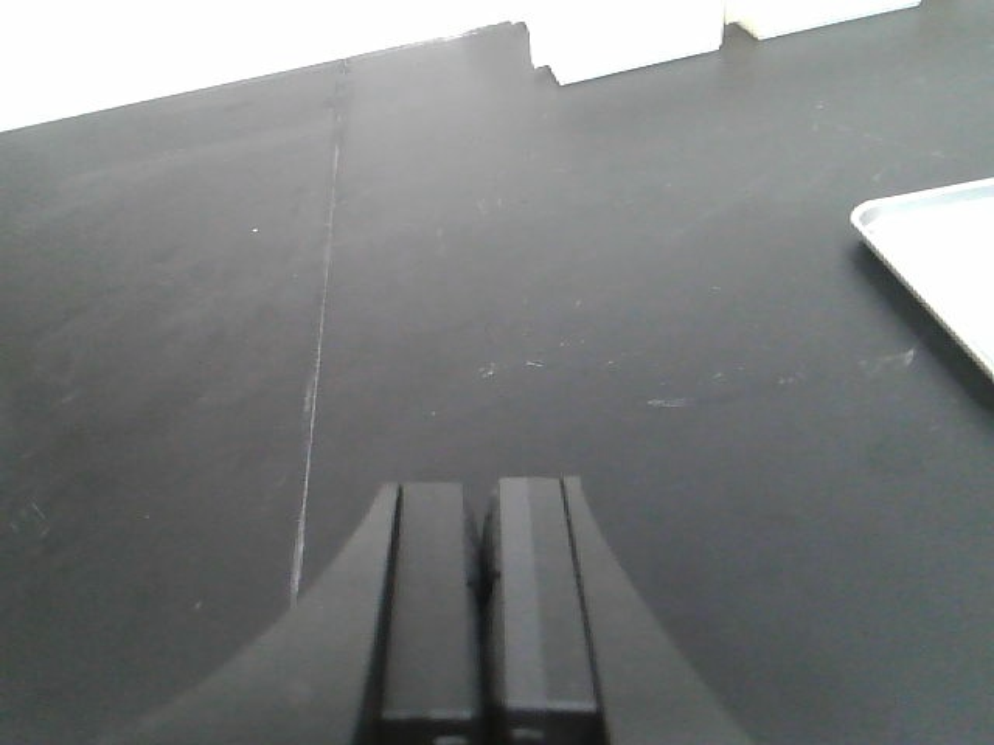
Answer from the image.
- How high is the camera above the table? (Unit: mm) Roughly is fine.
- 220 millimeters.
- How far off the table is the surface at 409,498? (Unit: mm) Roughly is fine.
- 139 millimeters.
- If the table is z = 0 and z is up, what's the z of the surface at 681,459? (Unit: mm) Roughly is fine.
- 0 millimeters.
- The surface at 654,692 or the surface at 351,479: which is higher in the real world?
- The surface at 654,692.
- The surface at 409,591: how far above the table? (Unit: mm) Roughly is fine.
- 144 millimeters.
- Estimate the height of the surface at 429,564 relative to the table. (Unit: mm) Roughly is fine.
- 142 millimeters.
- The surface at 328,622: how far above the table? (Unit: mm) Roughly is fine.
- 151 millimeters.
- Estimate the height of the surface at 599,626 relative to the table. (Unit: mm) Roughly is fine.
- 145 millimeters.
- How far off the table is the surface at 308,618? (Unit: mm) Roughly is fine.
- 151 millimeters.
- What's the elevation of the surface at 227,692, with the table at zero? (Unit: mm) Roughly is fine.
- 158 millimeters.
